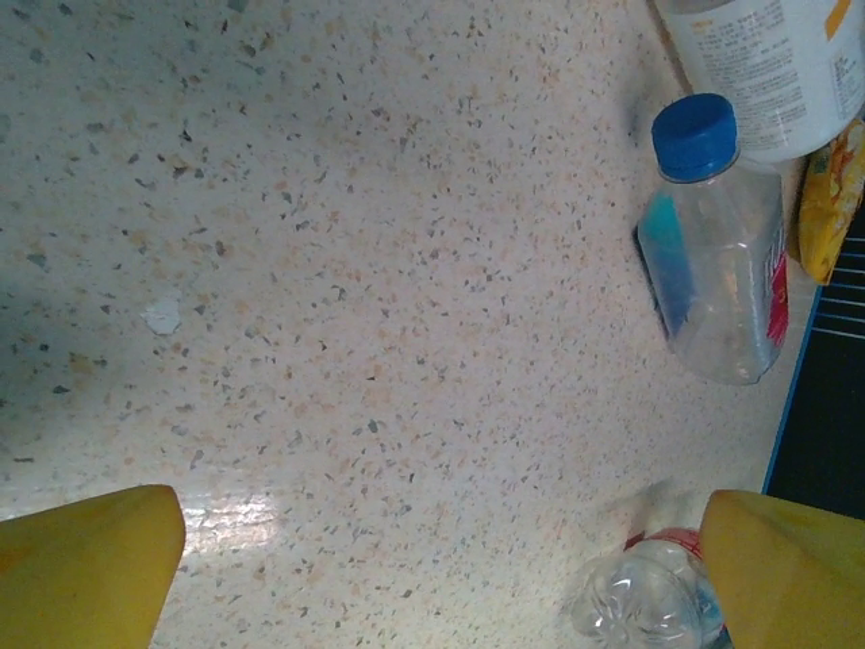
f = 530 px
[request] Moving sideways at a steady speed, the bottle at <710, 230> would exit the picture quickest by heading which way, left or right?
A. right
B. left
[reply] A. right
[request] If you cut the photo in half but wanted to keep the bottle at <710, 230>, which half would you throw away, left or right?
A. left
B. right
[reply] A. left
